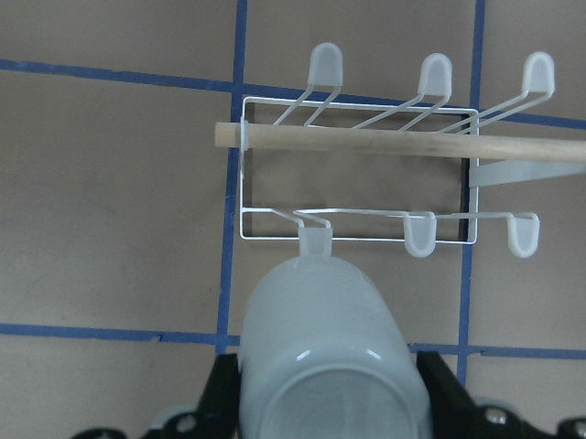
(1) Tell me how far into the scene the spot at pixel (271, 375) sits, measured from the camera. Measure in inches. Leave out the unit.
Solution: 4.8
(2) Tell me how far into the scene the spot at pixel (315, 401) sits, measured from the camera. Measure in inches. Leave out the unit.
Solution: 4.8
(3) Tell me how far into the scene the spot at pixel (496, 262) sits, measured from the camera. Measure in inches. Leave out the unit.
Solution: 16.7
